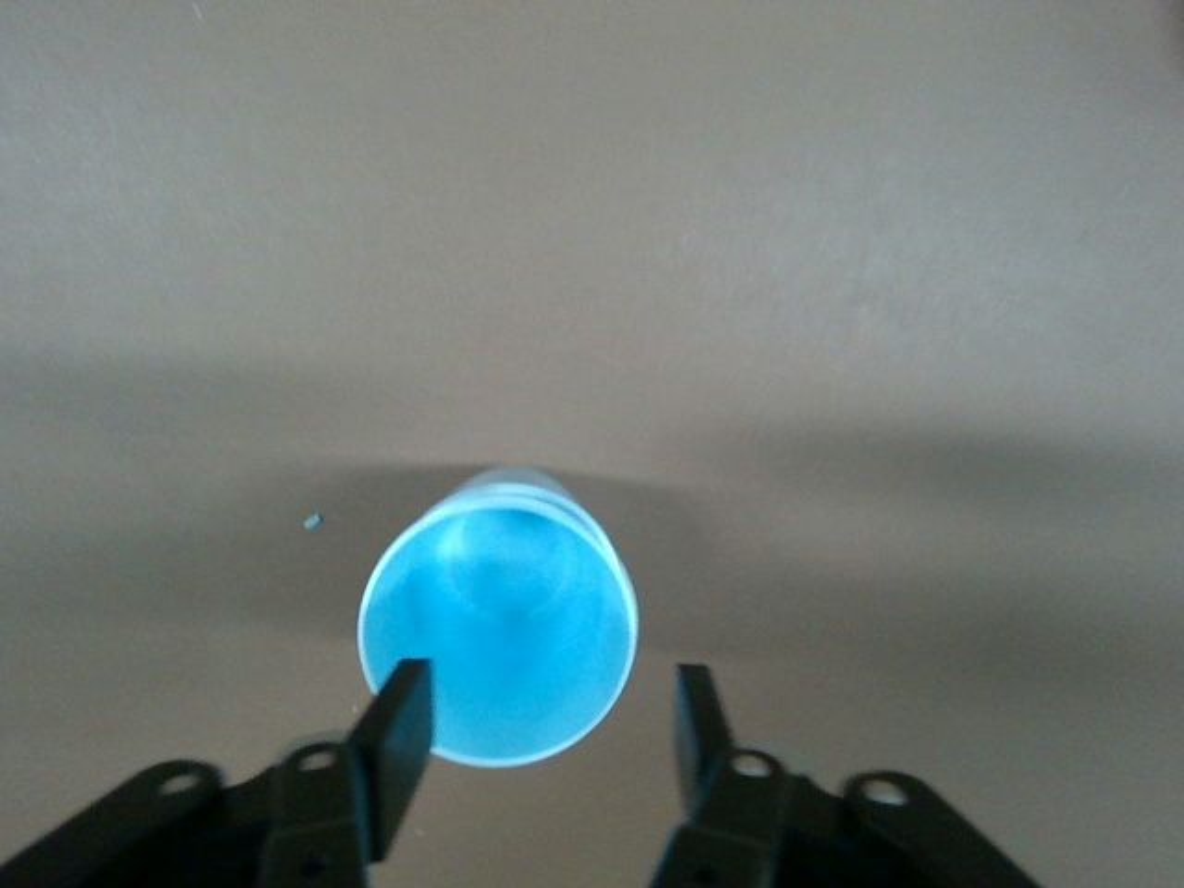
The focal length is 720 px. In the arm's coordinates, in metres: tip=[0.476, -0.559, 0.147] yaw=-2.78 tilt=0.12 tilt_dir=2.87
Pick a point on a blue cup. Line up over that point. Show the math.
Blue cup: pixel (504, 587)
Spot straight below the gripper: (542, 551)
Error right in the image ≈ -0.017 m
Error up in the image ≈ -0.015 m
Image right, in the arm's axes = (cos(yaw), sin(yaw)) = (cos(-2.78), sin(-2.78)) = (-0.935, -0.354)
Image up, in the arm's axes = (-sin(yaw), cos(yaw)) = (0.354, -0.935)
Move = error right * image right + error up * image up = -0.017 * (-0.935, -0.354) + (-0.015) * (0.354, -0.935) = (0.011, 0.020) m
New position = tip + move = (0.476, -0.559) + (0.011, 0.020) = (0.487, -0.539) m
Distance to move = sqrt(0.011^2 + 0.020^2) = 0.023 m
Already lined up (within 0.02 m)? 0.023 >= 0.02, so no
